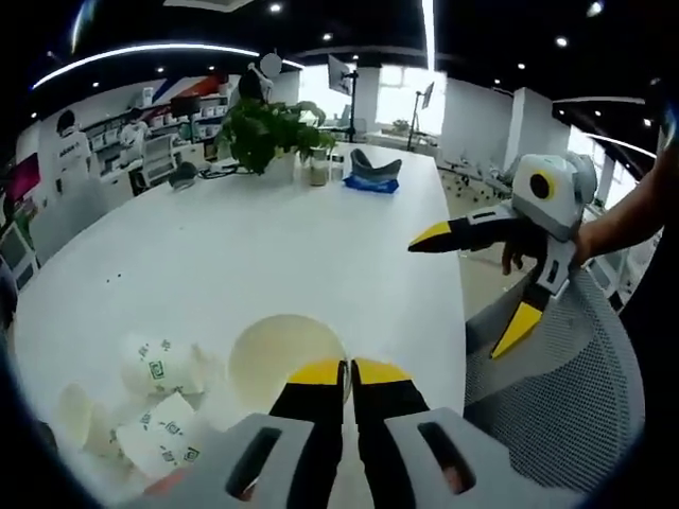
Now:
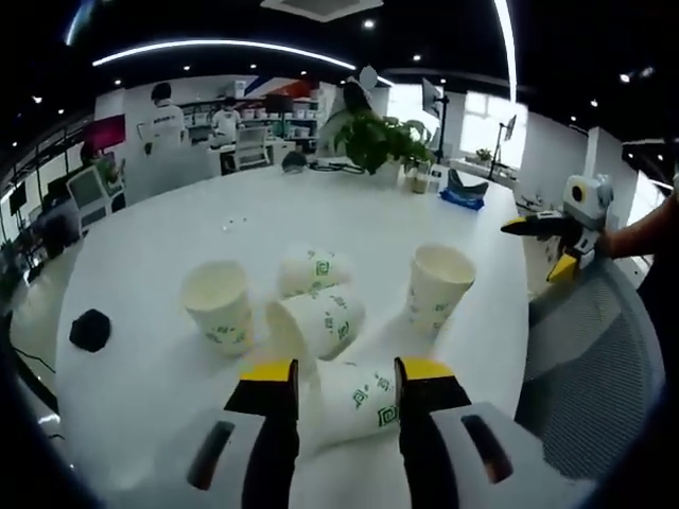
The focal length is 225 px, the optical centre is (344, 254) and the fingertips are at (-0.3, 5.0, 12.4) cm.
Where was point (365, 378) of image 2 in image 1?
out of view
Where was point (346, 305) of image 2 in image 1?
[181, 431]
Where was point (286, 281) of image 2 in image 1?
[134, 387]
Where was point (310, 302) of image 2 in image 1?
[142, 434]
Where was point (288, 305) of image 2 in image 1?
[122, 442]
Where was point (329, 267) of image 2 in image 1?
[163, 368]
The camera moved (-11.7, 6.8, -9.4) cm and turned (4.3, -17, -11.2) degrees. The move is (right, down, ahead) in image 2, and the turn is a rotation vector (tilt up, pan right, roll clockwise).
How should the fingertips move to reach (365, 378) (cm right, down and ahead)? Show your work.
In image 1: out of view, so can't triangulate
Depth ≈ 13.9 cm
Right of the camera ≈ 1.4 cm
Down from the camera ≈ 8.6 cm
From the fingertips = (right, down, depth) − fingertips = (1.4, 8.6, 13.9) − (-0.3, 5.0, 12.4) = (1.7, 3.6, 1.5) cm
Between the fingers? no
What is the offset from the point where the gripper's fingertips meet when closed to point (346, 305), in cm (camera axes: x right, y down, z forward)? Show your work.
In image 1: (181, 431)
Lens distortion: too large to triangulate
Depth ≈ 21.0 cm
Right of the camera ≈ 0.1 cm
Down from the camera ≈ 4.9 cm
From the fingertips = (right, down, depth) − fingertips = (0.1, 4.9, 21.0) − (-0.3, 5.0, 12.4) = (0.4, -0.1, 8.6) cm
Between the fingers? no
